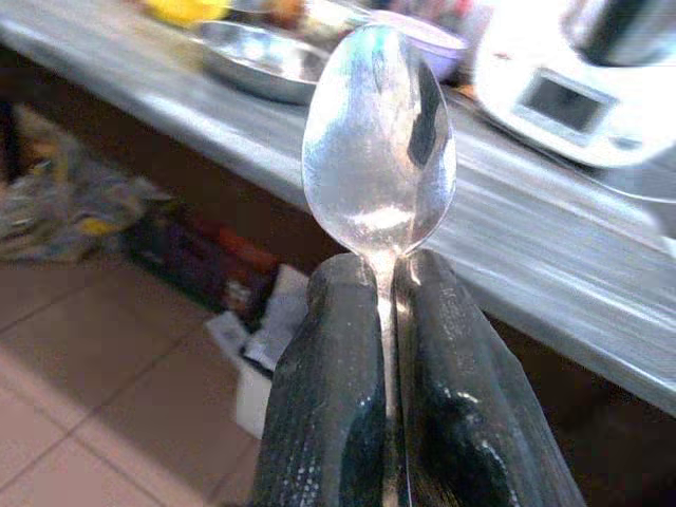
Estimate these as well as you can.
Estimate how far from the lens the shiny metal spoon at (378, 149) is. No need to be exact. Approximately 12 centimetres
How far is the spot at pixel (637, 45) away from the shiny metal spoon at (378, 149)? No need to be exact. Approximately 65 centimetres
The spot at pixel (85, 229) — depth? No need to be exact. Approximately 102 centimetres
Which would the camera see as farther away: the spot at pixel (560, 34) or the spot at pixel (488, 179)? The spot at pixel (560, 34)
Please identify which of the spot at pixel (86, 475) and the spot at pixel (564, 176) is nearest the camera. The spot at pixel (564, 176)
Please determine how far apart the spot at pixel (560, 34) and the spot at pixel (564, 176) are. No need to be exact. Approximately 21 centimetres
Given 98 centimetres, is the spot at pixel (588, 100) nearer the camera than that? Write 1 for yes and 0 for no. 1
